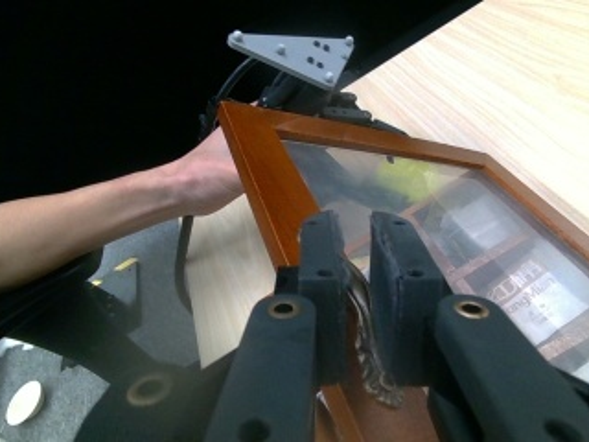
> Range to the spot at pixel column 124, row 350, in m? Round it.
0.53
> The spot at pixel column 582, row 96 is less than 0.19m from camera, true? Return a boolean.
false
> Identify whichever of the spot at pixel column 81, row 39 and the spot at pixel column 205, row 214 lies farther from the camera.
spot at pixel column 81, row 39
